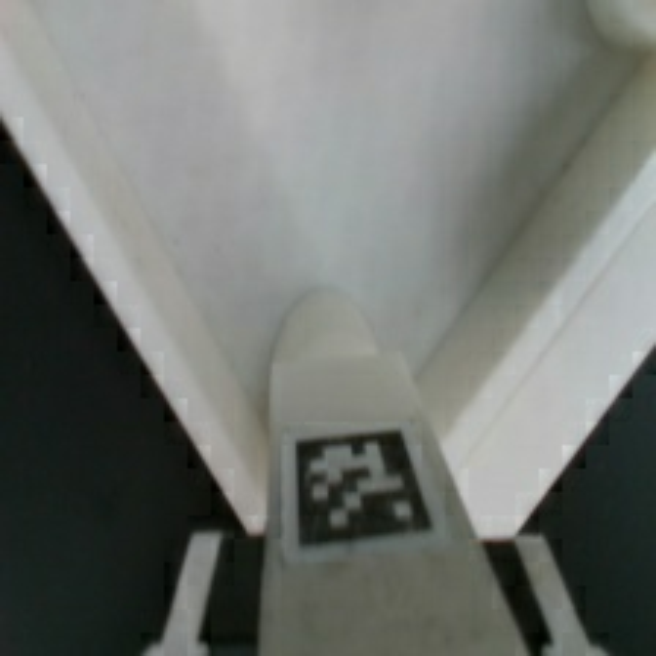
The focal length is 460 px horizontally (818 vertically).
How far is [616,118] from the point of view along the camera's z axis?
13.5 centimetres

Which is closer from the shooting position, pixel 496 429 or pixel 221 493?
pixel 496 429

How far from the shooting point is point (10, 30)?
102 millimetres

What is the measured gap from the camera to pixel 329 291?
13.8 cm

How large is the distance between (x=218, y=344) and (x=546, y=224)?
0.10 metres

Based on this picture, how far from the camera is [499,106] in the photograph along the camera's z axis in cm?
13.6

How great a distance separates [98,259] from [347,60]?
0.07 m

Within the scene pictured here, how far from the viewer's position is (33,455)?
135 mm

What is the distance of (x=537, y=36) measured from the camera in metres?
0.13

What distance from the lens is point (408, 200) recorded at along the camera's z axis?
137 millimetres

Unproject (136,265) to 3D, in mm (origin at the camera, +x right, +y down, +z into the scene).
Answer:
(-46, -8, 108)

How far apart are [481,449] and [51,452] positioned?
0.401ft

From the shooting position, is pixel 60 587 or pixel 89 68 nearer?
pixel 89 68

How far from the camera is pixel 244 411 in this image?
0.13 metres

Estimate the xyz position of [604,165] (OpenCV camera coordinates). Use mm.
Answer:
(75, -24, 128)

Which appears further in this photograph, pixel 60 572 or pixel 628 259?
pixel 60 572

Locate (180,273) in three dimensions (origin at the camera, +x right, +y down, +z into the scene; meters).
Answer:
(-0.043, -0.008, 0.131)

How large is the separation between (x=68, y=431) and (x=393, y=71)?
0.361ft

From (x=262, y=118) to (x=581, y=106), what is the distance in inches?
3.72

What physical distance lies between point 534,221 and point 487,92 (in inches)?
1.04

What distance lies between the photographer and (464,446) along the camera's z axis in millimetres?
122
